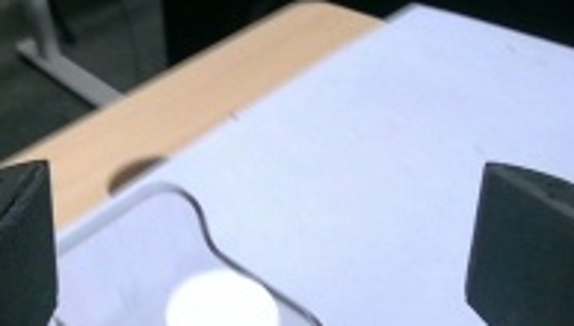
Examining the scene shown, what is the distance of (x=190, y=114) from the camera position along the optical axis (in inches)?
16.98

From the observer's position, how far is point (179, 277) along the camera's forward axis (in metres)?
0.190

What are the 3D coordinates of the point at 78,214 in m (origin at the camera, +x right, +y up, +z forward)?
(-0.118, -0.029, 0.350)

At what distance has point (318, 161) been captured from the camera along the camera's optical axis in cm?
35.5

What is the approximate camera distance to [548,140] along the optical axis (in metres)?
0.373

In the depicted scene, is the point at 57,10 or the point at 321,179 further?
the point at 57,10

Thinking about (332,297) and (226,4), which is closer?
(332,297)

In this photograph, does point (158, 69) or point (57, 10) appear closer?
point (158, 69)

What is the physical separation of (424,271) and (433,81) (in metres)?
0.166

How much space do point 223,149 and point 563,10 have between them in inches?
30.23

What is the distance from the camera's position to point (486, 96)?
40.9 centimetres

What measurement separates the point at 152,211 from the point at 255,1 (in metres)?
1.269

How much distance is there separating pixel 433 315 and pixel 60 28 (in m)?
2.016

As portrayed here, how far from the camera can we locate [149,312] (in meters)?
0.195

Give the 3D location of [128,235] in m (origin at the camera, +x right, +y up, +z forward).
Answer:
(-0.045, -0.021, 0.178)

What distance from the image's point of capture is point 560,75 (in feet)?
1.414

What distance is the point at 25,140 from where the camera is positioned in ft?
4.977

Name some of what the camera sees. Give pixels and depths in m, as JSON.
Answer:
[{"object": "upright white-capped tube", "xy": [223, 318], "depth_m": 0.155}, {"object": "box", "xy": [140, 232], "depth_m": 0.179}]
